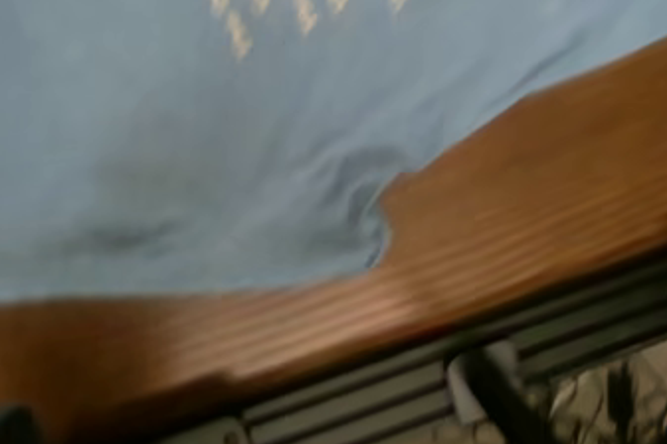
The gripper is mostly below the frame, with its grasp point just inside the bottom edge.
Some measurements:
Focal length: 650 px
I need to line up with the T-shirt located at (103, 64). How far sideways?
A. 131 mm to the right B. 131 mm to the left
B.
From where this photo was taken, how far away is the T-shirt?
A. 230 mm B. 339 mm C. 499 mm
B.
